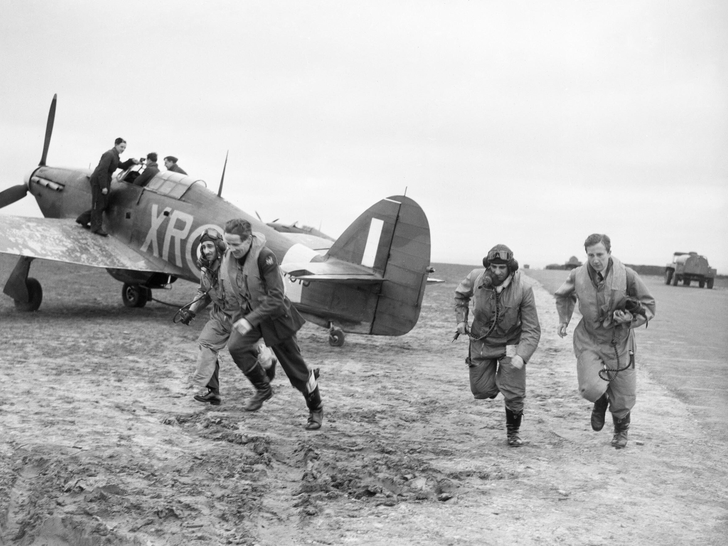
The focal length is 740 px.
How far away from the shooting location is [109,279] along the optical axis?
25.5 m

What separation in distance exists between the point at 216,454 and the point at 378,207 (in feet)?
21.2

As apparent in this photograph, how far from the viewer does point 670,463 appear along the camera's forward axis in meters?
5.83

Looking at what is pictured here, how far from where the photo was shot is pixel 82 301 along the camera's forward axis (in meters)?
18.1

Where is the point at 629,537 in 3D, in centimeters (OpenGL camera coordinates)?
(154, -153, -427)

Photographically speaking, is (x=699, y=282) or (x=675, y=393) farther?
(x=699, y=282)

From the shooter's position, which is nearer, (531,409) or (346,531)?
(346,531)

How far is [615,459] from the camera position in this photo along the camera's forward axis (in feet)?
19.5

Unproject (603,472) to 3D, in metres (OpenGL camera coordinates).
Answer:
(1.81, -1.50, -5.57)

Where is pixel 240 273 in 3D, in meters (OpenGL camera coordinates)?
(-1.09, 0.00, -6.49)

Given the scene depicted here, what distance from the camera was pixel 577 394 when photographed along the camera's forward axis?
8641 millimetres

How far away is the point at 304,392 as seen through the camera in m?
6.59

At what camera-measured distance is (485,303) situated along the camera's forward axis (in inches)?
250

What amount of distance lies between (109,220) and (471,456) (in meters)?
12.1

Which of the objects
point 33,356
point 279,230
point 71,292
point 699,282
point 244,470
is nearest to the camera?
point 244,470

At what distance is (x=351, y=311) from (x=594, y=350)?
5498mm

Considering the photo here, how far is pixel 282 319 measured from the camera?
6396 mm

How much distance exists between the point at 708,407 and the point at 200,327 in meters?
9.15

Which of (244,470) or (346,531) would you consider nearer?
(346,531)

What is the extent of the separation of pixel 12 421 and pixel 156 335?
652 cm

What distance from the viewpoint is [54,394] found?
7525 mm

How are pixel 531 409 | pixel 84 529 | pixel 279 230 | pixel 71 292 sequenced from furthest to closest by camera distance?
1. pixel 279 230
2. pixel 71 292
3. pixel 531 409
4. pixel 84 529

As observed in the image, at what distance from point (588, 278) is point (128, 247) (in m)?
11.5
